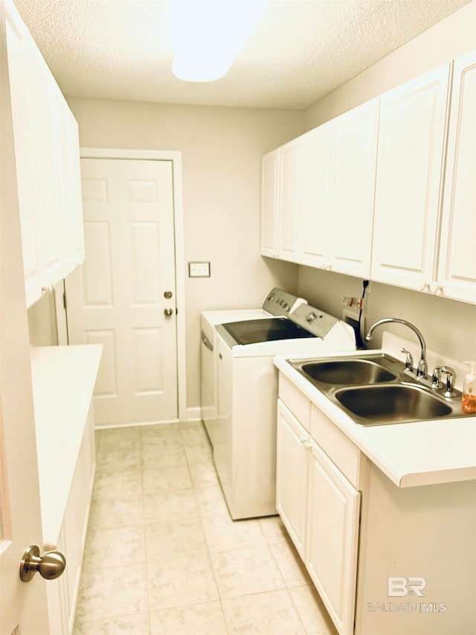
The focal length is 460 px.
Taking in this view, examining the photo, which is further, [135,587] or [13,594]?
[135,587]

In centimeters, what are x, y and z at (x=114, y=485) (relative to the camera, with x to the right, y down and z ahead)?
(-77, 105, 289)

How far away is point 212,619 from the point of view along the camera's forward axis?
1.91 metres

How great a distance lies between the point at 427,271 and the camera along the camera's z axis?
5.39ft

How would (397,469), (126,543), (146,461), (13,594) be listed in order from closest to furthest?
(13,594)
(397,469)
(126,543)
(146,461)

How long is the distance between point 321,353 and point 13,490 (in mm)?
1779

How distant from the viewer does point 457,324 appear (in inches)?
74.7

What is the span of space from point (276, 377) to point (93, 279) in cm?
177

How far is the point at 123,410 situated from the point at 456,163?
303cm

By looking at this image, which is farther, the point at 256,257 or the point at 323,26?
the point at 256,257

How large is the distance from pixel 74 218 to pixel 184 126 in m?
1.47

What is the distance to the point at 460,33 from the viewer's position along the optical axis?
192 centimetres

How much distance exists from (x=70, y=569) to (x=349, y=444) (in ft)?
3.68

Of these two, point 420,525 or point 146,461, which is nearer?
point 420,525

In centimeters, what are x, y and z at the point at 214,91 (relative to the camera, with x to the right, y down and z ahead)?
(-16, -152, 312)

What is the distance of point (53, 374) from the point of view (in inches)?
92.4

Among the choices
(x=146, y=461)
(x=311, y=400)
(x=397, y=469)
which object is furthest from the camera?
(x=146, y=461)

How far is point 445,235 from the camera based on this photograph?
1.55 m

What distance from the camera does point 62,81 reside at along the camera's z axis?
2910 millimetres

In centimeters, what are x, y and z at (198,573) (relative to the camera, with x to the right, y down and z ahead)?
(-18, 120, 216)

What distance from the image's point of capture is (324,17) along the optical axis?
2.04 metres

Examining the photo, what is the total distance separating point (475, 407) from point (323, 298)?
69.1 inches

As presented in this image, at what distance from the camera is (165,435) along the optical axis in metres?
3.59
